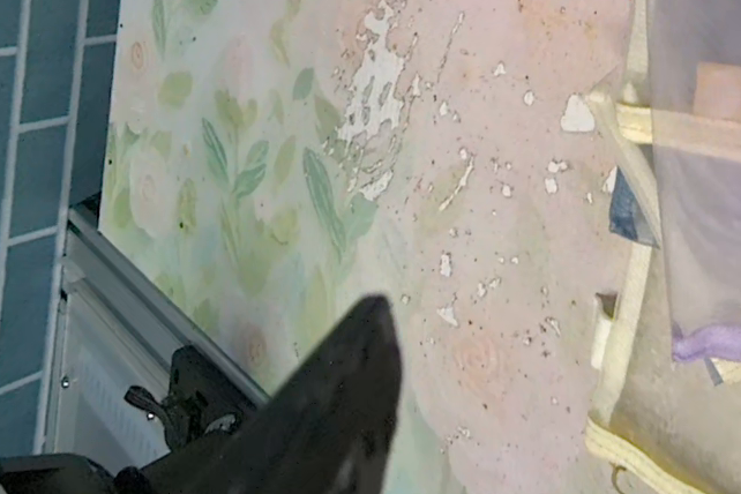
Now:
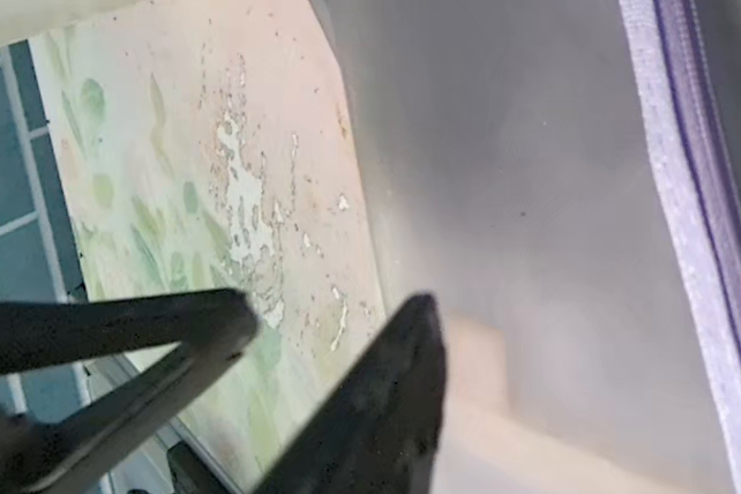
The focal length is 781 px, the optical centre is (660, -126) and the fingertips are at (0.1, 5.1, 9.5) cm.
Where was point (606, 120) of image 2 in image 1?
out of view
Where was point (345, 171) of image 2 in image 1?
[511, 41]
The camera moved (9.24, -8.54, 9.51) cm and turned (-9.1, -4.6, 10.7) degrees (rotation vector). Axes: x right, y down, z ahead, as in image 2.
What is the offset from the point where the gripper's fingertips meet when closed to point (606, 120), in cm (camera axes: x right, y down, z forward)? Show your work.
In image 1: out of view, so can't triangulate
Depth ≈ 14.8 cm
Right of the camera ≈ -1.0 cm
Down from the camera ≈ 4.4 cm
From the fingertips = (right, down, depth) − fingertips = (-1.0, 4.4, 14.8) − (0.1, 5.1, 9.5) = (-1.1, -0.7, 5.3) cm
Would closing now pinch that exact spot? no
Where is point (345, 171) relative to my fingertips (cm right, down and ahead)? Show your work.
In image 1: (511, 41)
Lens distortion: small
Without the rotation = (511, 41) rotated by (9.1, 4.6, -10.7) degrees = (599, -68)
Parallax in x = 599 − 345 = 254 px
Pixels from centre = 599 − 660 = -61 px
Depth = (focal length × move right − pixels from centre × move ahead) ÷ parallax = (781 × 9.24 − (-61) × 9.51) ÷ 254 = (7216.44 − (-580.11)) ÷ 254 = 7796.55 ÷ 254 = 30.7 cm
Right of the camera ≈ -12.4 cm
Down from the camera ≈ 10.9 cm
From the fingertips = (right, down, depth) − fingertips = (-12.4, 10.9, 30.7) − (0.1, 5.1, 9.5) = (-12.5, 5.8, 21.2) cm
Would closing now pinch that exact spot? no
